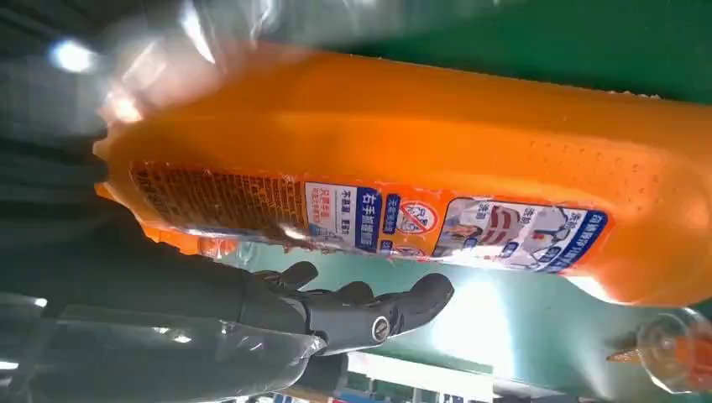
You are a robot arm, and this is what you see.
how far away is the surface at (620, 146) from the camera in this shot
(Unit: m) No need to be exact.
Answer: Approximately 0.11 m
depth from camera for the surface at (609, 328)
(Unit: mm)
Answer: Approximately 366 mm
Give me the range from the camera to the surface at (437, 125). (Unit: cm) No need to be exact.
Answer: Approximately 11 cm
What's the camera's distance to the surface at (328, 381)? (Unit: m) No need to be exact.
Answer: Approximately 0.77 m
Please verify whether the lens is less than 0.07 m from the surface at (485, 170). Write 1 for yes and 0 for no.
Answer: 0
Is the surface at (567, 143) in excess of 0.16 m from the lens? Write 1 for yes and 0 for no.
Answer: 0
